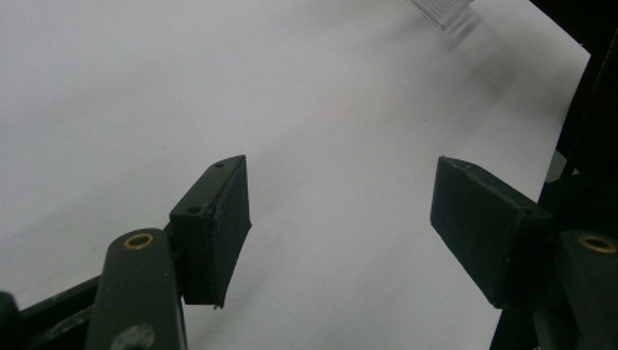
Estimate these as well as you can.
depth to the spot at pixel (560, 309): 2.6 in
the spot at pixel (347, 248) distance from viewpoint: 7.1 in
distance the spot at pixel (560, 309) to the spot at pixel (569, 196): 11.3 in
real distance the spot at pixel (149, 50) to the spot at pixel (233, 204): 6.0 in
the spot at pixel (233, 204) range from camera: 3.4 in
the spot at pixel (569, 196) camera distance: 11.3 in
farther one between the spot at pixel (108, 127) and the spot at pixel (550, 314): the spot at pixel (108, 127)
